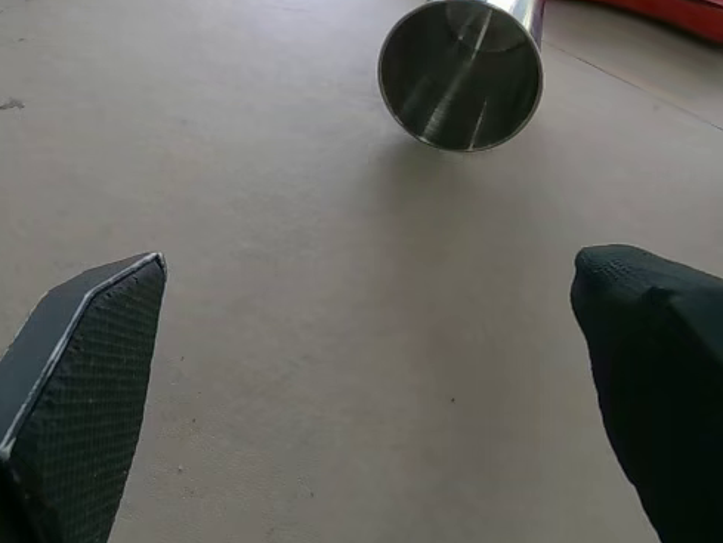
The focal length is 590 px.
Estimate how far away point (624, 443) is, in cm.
8.2
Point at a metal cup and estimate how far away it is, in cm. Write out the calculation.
Pixel: (457, 101)
Edges: (382, 53), (538, 53)
Span in the image = 538 - 382 = 156 px
True span: about 6.0 cm
Distance = focal length * true span / span in the image = 590 * 6.0 / 156 = 22.7 cm
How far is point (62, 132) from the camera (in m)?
0.206
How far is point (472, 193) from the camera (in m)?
0.225
